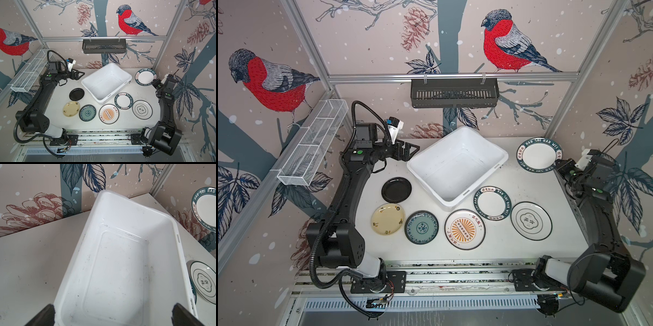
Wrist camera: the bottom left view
Question: gripper pushed 20 centimetres where it points... still short of the empty white plastic bin at column 119, row 274?
Answer: Yes.

Question: Sideways move to line up with the empty white plastic bin at column 119, row 274, please. Reply in plain English.
Answer: I'd say 2.6 centimetres right.

